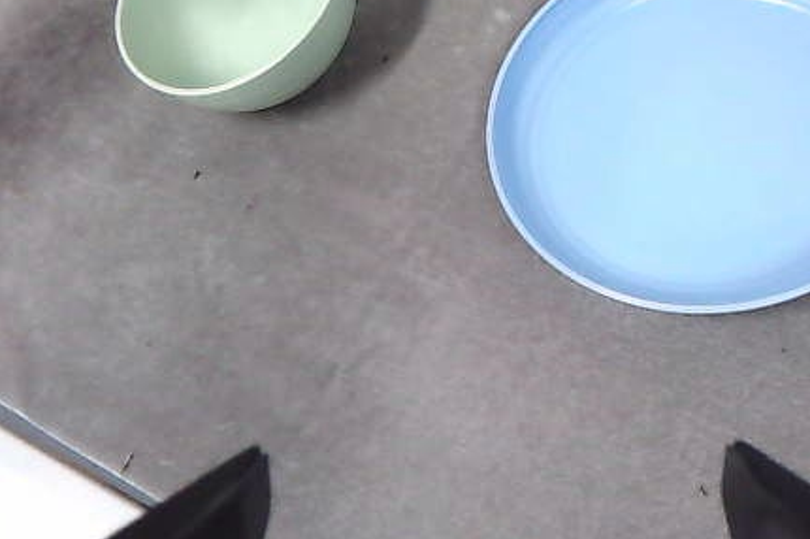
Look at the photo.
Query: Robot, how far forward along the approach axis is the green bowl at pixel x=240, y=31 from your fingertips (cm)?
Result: 41.5 cm or so.
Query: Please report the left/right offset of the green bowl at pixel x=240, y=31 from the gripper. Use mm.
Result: That's 150 mm left.
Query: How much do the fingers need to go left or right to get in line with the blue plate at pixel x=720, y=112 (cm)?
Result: Maybe 10.6 cm right.
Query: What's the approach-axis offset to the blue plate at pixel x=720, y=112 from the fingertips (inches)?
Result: Approx. 11.6 in.
